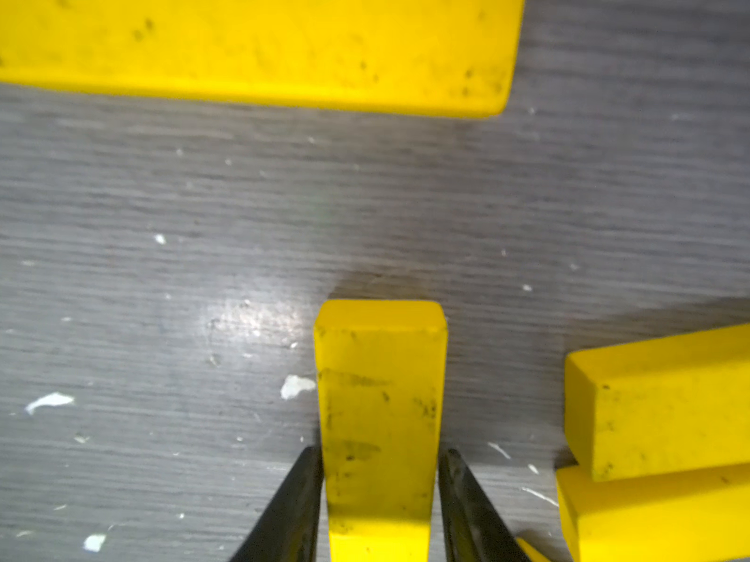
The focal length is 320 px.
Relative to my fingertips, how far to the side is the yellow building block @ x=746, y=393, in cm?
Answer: Right 7.9 centimetres
